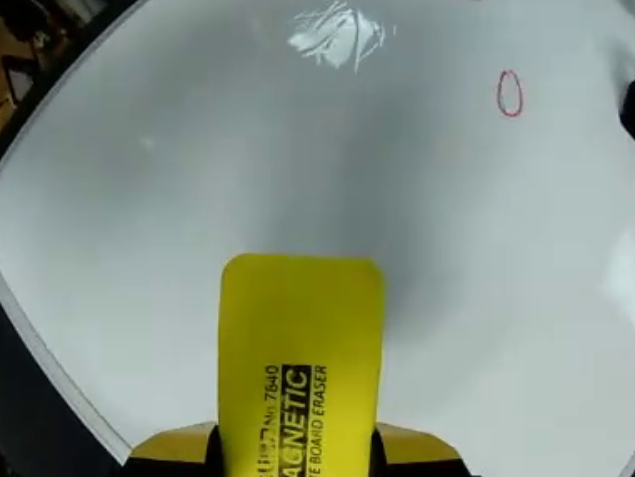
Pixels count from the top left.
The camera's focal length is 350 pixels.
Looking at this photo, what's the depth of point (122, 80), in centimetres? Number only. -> 22.5
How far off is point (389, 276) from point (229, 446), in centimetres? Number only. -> 12.7
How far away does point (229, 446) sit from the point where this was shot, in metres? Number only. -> 0.082
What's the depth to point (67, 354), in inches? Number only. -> 7.2
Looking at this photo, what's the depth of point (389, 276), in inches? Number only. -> 7.3
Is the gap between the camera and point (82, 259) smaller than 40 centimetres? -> yes
